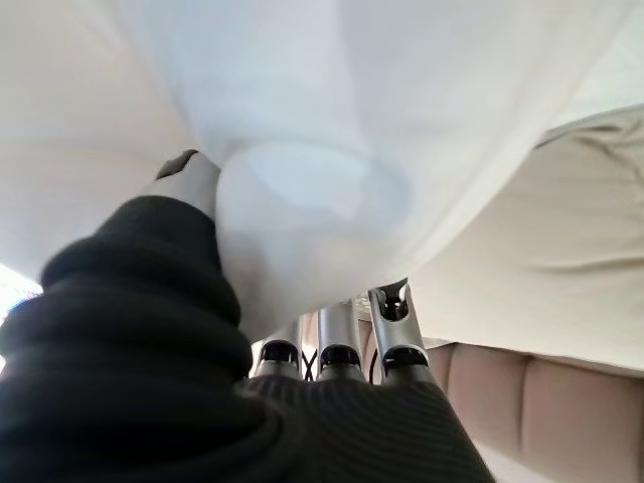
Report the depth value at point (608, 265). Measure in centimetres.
38.5 centimetres.
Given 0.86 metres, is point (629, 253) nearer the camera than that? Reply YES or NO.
YES.
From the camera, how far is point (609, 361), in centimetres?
44.9 centimetres.
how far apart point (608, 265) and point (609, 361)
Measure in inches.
6.7 inches.
